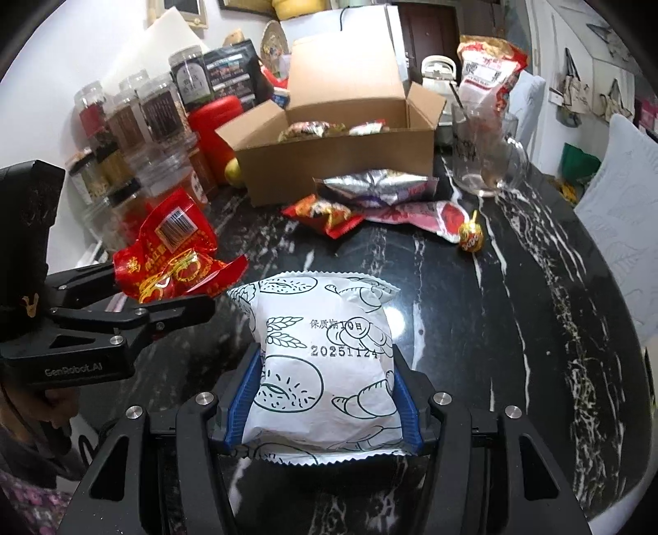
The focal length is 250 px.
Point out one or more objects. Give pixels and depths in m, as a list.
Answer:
- white snack packet (324, 370): 0.081 m
- open cardboard box (337, 164): 0.259 m
- small red packet (324, 214): 0.235 m
- red canister (209, 123): 0.319 m
- black marbled desk (513, 312): 0.159 m
- gold-wrapped lollipop (471, 238): 0.194 m

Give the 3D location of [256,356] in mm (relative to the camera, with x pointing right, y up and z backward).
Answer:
(-28, -30, -97)

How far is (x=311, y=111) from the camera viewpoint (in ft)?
1.34

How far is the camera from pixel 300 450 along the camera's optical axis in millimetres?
74

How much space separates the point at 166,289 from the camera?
13.7cm

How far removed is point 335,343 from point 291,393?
2.3 centimetres

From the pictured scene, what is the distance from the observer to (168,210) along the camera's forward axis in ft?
0.49

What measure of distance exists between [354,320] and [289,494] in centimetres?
11.6

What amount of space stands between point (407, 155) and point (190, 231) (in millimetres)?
225

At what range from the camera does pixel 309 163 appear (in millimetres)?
264

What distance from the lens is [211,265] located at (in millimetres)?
148

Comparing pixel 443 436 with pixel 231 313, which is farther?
pixel 231 313

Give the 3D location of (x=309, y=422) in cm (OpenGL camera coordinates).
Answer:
(-0.5, -4.7, -7.5)

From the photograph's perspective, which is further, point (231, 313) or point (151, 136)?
point (151, 136)

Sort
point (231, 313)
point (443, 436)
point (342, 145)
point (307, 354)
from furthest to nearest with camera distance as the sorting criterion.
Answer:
point (342, 145) > point (231, 313) > point (307, 354) > point (443, 436)

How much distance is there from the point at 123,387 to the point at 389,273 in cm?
27.5

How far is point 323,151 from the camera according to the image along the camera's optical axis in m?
0.25

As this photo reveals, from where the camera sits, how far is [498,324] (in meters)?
0.16
